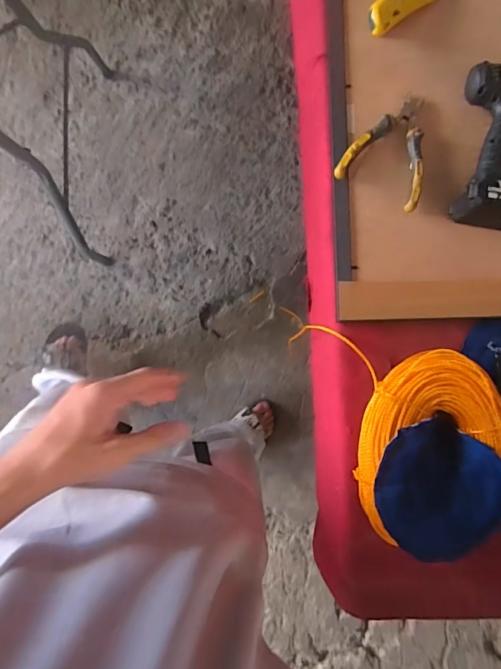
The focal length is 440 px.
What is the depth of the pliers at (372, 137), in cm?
55.9
